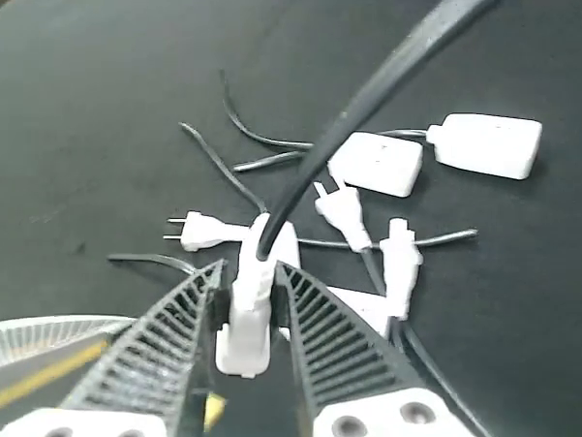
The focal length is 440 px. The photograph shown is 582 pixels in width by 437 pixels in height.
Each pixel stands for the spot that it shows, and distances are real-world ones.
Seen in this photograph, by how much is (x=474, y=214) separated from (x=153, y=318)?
20.2cm

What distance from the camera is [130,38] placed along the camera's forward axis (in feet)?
1.468

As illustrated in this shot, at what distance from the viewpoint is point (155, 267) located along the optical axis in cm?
27.9

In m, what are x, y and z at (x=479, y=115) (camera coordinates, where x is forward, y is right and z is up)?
(0.263, 0.111, 0.061)

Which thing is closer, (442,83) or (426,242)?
(426,242)

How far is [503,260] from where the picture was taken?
9.11 inches

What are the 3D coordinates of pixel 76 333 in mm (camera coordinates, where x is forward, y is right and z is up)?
(183, -90, -48)

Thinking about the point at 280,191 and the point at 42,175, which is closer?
the point at 280,191

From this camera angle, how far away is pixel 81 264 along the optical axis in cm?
29.5

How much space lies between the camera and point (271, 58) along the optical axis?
0.372m

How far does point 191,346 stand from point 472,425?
0.499ft

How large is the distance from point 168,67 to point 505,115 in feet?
0.934

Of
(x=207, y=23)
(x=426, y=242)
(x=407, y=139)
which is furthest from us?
(x=207, y=23)

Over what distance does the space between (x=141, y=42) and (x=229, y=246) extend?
0.908ft

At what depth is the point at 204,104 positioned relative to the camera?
0.360 metres

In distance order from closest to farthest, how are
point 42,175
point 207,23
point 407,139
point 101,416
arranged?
point 101,416, point 407,139, point 42,175, point 207,23

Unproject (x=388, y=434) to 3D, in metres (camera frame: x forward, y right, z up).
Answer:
(0.074, 0.016, -0.036)

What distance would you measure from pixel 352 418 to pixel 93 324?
14.8 centimetres

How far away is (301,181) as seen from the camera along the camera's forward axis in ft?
0.324

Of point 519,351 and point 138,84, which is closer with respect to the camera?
point 519,351

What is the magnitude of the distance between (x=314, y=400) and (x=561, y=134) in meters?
0.253

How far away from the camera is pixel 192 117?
35.4cm

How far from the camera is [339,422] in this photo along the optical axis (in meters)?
0.077
